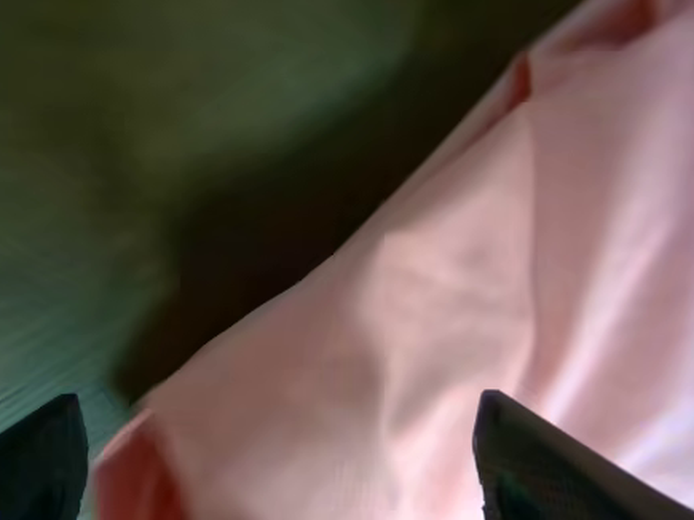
Determine whether the pink cloth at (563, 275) is within 70 millimetres of the end-effector fingertips. Yes or no? Answer: no
